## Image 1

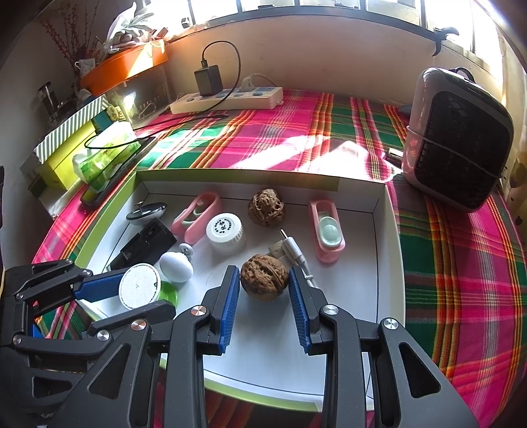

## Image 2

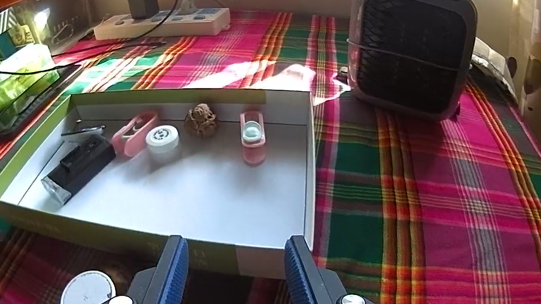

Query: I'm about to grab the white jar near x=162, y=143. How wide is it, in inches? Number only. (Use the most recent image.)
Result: 1.0
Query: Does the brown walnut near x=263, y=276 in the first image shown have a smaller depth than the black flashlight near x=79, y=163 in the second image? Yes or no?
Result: yes
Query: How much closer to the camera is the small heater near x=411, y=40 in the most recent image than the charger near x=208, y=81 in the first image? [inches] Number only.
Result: 4.7
